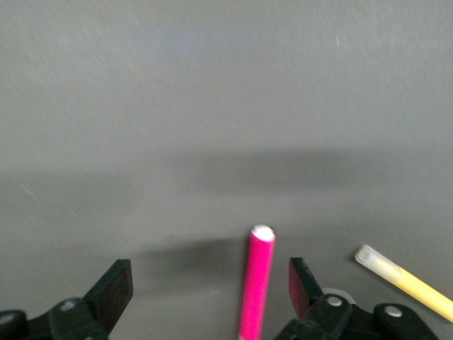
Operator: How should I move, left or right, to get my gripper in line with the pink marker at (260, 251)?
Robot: right
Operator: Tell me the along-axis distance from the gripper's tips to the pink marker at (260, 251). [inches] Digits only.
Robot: 1.6
